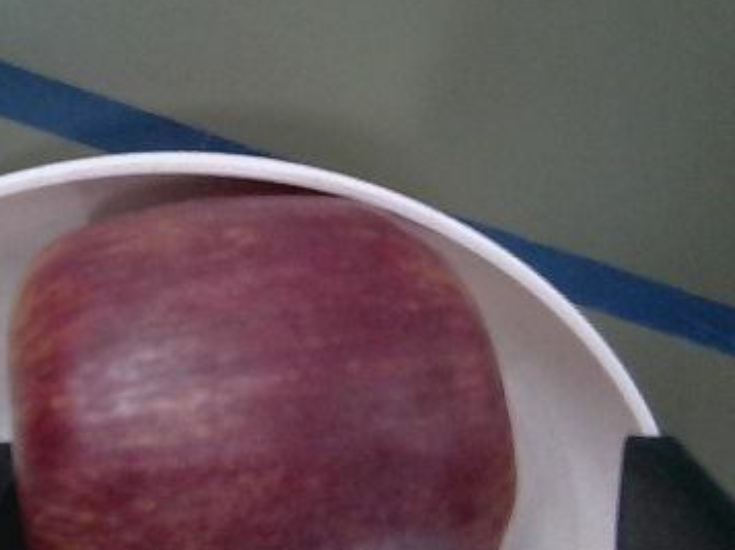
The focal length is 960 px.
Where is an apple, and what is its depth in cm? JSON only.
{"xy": [266, 462], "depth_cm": 11.9}
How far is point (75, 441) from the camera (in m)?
0.12
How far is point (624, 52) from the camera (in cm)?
18.5
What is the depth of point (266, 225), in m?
0.14
